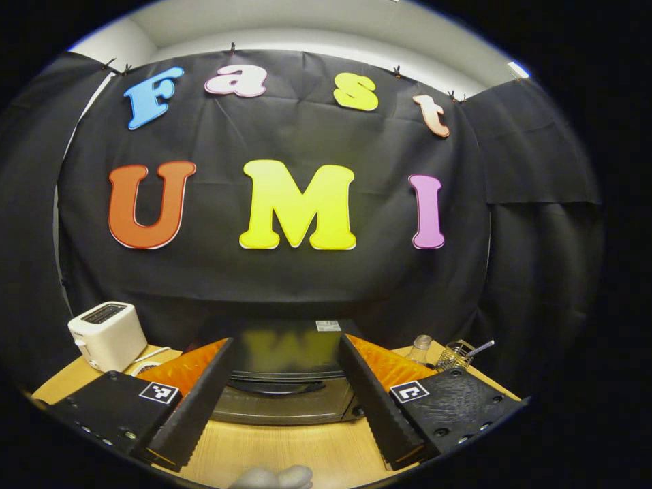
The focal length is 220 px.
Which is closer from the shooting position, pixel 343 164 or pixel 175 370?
pixel 175 370

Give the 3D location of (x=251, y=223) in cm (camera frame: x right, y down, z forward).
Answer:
(-19.5, -6.3, 54.4)

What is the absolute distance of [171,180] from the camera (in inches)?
18.46

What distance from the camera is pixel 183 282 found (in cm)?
48.0

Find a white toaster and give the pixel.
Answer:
(105, 334)

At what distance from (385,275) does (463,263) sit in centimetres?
39.3

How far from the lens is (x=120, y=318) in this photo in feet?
0.98

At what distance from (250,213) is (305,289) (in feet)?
0.92

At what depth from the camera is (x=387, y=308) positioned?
66.9 centimetres

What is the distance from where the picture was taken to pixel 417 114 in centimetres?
70.2

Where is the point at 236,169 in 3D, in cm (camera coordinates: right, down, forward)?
(-23.9, -24.0, 53.2)

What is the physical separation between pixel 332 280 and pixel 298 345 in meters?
0.31

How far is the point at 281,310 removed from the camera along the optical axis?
560 mm

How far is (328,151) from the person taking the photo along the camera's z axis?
24.25 inches

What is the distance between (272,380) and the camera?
8.38 inches

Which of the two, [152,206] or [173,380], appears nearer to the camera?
[173,380]

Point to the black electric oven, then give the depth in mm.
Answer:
(285, 381), 215 mm

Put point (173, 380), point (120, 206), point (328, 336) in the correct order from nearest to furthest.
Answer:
point (173, 380) < point (328, 336) < point (120, 206)

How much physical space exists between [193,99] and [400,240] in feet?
2.86
